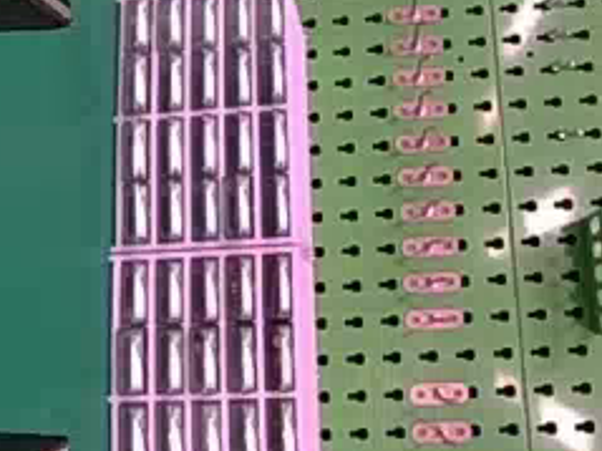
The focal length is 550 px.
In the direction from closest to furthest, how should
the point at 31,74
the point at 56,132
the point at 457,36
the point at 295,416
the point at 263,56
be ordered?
the point at 31,74, the point at 56,132, the point at 295,416, the point at 263,56, the point at 457,36

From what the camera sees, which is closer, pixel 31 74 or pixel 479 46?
pixel 31 74

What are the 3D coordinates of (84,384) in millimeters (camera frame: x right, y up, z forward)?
(-224, -165, 575)

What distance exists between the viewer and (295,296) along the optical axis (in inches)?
24.44

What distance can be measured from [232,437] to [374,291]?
0.271 meters

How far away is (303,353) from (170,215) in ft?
0.747

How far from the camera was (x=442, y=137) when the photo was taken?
2.528ft

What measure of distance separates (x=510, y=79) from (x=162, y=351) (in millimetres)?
597

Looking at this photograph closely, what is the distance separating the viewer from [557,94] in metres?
0.755

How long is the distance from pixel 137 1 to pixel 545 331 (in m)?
0.679

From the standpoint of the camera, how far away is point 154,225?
648mm

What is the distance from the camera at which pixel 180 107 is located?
66.9 centimetres

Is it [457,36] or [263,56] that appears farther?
[457,36]

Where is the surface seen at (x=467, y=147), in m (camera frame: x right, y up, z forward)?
(0.238, 0.111, 0.763)

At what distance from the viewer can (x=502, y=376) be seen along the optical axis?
0.705m

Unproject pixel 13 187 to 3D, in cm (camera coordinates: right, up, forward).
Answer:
(-24.8, 3.3, 48.6)

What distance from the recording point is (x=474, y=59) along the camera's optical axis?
30.74 inches

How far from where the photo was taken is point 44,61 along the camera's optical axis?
542mm

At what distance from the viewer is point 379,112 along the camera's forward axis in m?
0.805

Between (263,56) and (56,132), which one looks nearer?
(56,132)

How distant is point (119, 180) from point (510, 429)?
0.598 metres

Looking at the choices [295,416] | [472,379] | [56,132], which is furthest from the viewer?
[472,379]

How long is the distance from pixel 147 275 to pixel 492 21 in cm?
60.1
